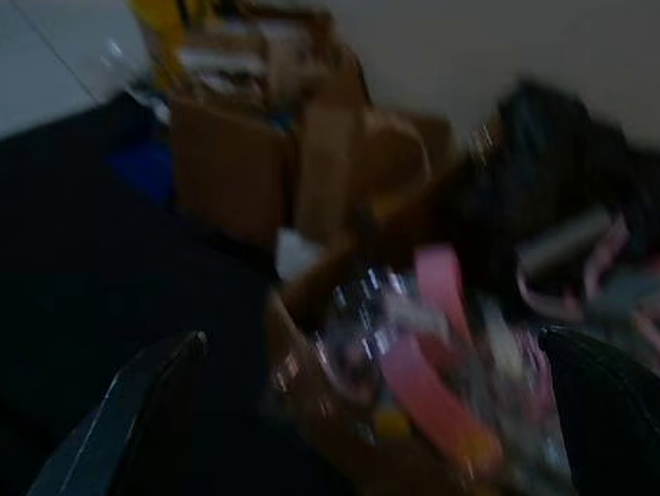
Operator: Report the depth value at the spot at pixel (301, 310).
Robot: 0.647 meters
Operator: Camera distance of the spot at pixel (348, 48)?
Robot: 1.082 meters
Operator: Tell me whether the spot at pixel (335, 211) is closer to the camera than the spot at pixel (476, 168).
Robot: no
